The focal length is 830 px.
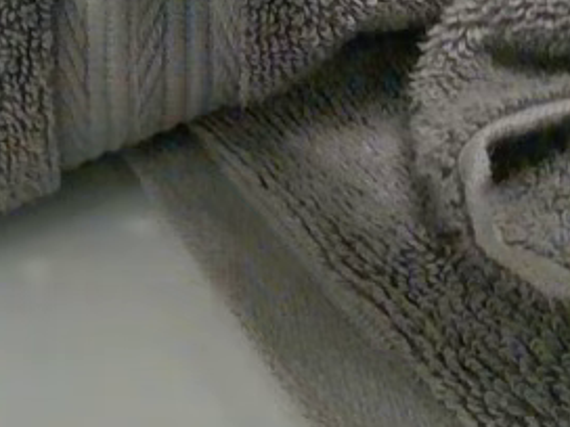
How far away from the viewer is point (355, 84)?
174 millimetres

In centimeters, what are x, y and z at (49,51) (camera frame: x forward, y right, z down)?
(16.2, -4.7, -3.3)

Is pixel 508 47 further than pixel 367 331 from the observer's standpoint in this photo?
Yes

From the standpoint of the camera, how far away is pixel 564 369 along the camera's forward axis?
111 mm

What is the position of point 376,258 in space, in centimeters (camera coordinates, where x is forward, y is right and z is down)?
(13.5, 1.5, 0.7)

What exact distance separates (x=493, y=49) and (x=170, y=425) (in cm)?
9.2

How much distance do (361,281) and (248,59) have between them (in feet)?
0.194

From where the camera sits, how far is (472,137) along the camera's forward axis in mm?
133

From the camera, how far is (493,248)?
0.117 metres

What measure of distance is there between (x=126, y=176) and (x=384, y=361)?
7.9 centimetres

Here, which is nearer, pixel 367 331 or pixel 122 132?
pixel 367 331

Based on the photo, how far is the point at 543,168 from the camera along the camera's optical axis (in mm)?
135

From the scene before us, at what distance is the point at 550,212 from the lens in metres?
0.127

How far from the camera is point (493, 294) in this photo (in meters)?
0.122

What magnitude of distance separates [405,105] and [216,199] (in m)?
0.042

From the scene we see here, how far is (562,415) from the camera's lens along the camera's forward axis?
10.6 centimetres

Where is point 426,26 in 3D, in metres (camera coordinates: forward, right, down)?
(0.170, 0.030, -0.040)

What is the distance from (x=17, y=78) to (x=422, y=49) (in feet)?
0.271

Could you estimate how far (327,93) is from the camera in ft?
0.571
